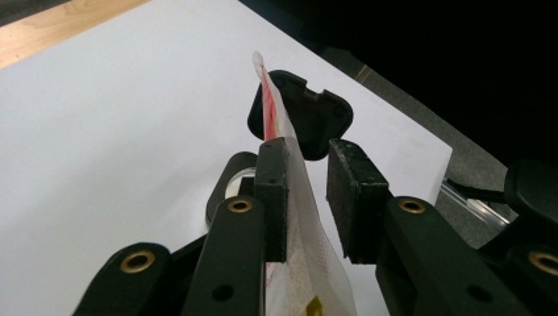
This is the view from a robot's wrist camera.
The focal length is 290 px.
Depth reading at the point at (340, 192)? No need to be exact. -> 4 in.
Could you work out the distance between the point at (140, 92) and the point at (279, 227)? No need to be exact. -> 13 in.
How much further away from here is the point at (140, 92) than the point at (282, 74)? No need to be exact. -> 6 in.
